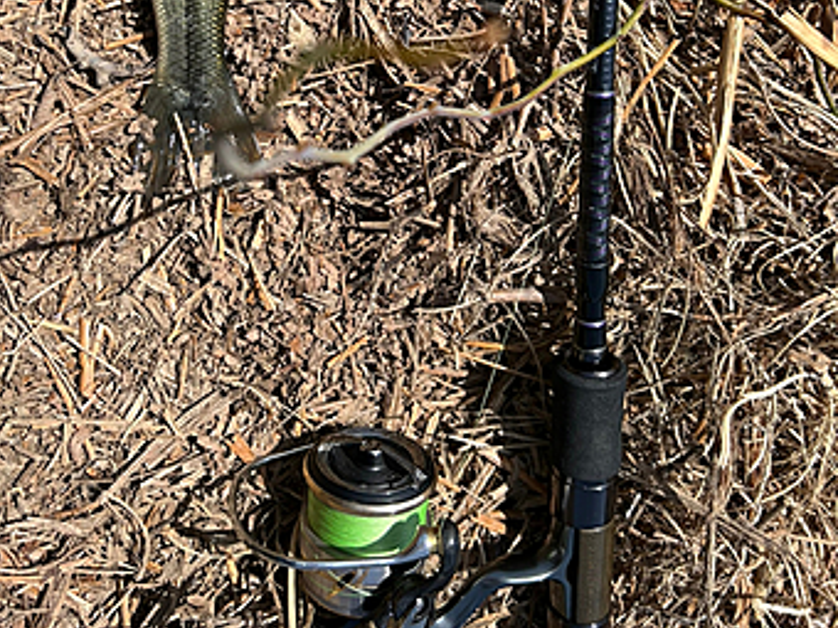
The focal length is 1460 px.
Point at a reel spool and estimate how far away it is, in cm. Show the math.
Position in the image: (363, 515)
Edges: (333, 614), (388, 432)
Apparent size = sqrt((388 - 333)^2 + (614 - 432)^2) = 190 px
True size ≈ 6.4 cm
Depth = focal length * true size / apparent size = 1460 * 6.4 / 190 = 49.2 cm
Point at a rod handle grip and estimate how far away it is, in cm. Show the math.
Position in the image: (587, 422)
Edges: (587, 481), (590, 373)
Apparent size = sqrt((590 - 587)^2 + (481 - 373)^2) = 108 px
True size ≈ 3.6 cm
Depth = focal length * true size / apparent size = 1460 * 3.6 / 108 = 48.7 cm
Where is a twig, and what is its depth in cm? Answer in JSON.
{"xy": [439, 114], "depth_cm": 47.1}
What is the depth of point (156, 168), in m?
0.507
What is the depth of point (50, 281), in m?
0.508
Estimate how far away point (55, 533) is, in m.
0.510
